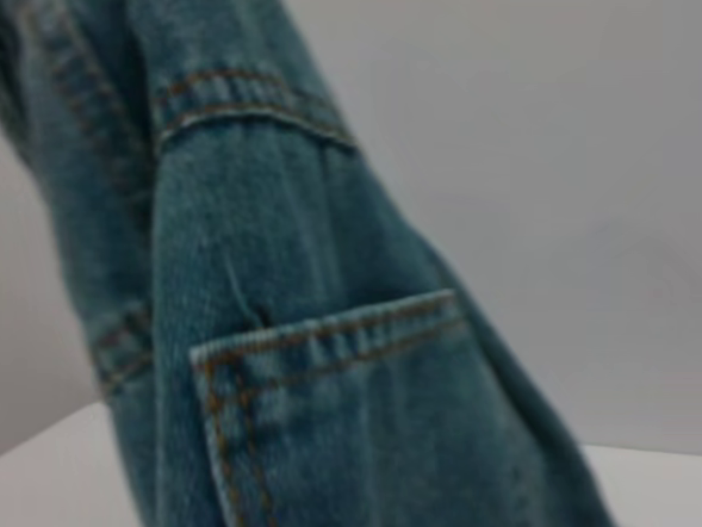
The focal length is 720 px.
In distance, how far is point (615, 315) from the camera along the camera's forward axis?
1.157 ft

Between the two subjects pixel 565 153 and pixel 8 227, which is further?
pixel 8 227

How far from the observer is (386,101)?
358 mm

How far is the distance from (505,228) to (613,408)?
0.372 ft

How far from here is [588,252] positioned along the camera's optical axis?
0.34 m

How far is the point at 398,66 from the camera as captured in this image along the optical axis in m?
0.35

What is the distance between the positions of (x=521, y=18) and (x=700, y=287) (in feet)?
0.47

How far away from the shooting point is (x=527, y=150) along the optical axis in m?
0.34

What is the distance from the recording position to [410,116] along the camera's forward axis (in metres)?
0.36

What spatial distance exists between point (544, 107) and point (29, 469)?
0.54 metres

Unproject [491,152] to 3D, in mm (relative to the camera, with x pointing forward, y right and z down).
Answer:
(344, 67, -53)

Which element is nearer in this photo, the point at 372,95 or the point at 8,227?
the point at 372,95

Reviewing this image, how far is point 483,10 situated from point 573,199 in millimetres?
95

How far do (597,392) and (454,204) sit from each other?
0.411 feet

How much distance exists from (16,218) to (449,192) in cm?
54.1

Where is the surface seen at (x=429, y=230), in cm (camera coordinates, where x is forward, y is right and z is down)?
(38.5, 4.2, -1.8)

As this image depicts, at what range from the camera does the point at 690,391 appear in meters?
0.35

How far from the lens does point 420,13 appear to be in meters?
0.33

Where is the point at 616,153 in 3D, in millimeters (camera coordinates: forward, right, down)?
(316, 116, -48)

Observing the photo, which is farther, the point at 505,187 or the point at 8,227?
the point at 8,227

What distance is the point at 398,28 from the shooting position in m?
0.34
